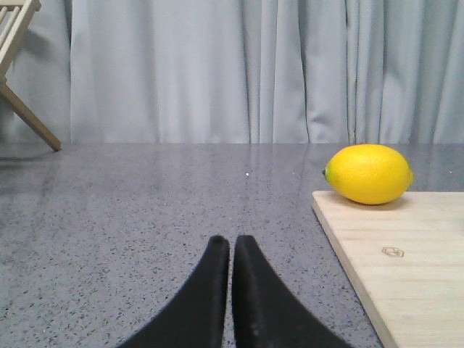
Operator: Measured from the gripper fingertips, where does the lemon sit? Use cm and the camera axes x forward, y left, z up, and give x, y, z.
Robot: (25.3, -14.0, 1.9)
